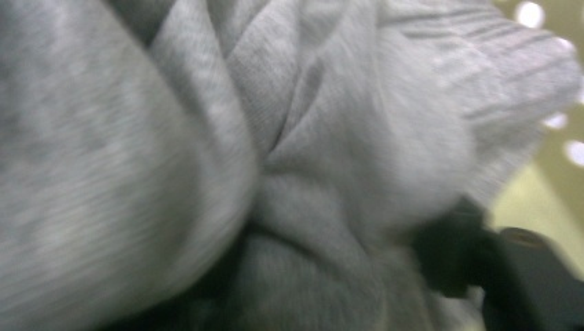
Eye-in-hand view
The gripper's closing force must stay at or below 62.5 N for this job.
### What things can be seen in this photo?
A large bunched-up grey knitted fabric, some dark gripper-like parts, and a yellowish-green surface with pale round spots.

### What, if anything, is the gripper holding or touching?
It appears to be touching or holding grey knitted fabric, though the blur makes the grip hard to confirm.

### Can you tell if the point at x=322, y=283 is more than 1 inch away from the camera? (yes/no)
Yes

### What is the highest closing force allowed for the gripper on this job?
62.5 N

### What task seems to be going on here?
The robot seems to be handling a piece of soft fabric, though the exact goal isn't clear.

